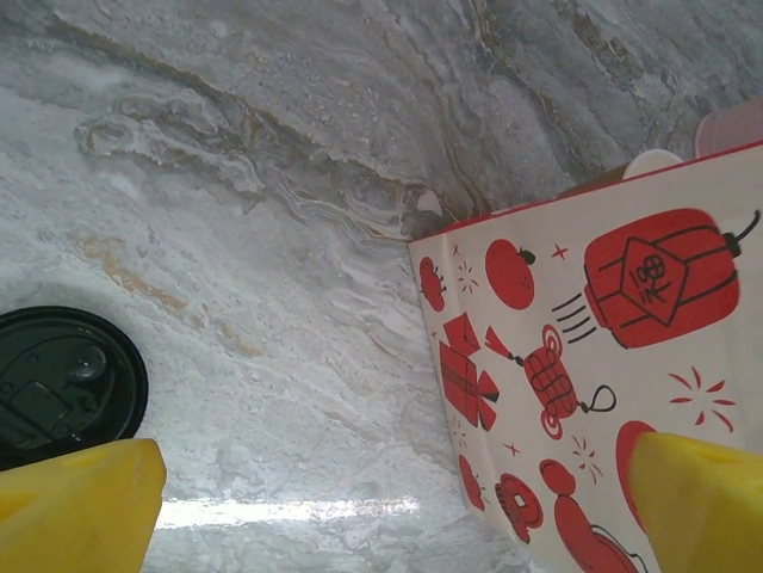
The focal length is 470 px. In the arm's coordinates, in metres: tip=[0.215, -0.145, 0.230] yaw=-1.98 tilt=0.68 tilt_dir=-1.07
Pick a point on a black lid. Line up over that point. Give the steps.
Black lid: at (73, 370)
Going straight down, the gripper lands at: (237, 368)
Error right in the picture ≈ -0.085 m
Error up in the picture ≈ 0.003 m
Picture right, in the arm's axes = (cos(yaw), sin(yaw)) = (cos(-1.98), sin(-1.98)) = (-0.398, -0.917)
Picture up, in the arm's axes = (-sin(yaw), cos(yaw)) = (0.917, -0.398)
Move = error right × picture right + error up × picture up = -0.085 × (-0.398, -0.917) + 0.003 × (0.917, -0.398) = (0.037, 0.077) m
Target = tip + move = (0.215, -0.145) + (0.037, 0.077) = (0.252, -0.068) m
Distance to move = √(0.037² + 0.077²) = 0.085 m
Lined up to begin with (within 0.02 m)? 0.085 ≥ 0.02, so no
